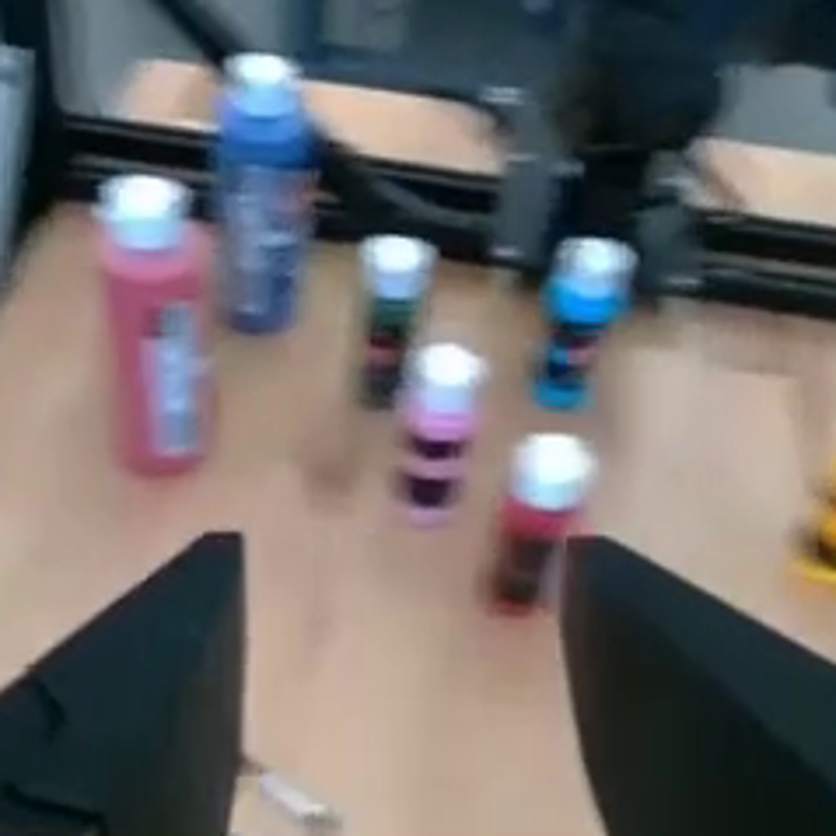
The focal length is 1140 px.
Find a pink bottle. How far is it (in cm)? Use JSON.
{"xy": [155, 243], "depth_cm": 49.8}
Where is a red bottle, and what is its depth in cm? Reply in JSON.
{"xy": [550, 470], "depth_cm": 48.1}
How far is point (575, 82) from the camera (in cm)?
64.9
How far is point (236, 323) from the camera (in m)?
0.673
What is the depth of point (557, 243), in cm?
71.3
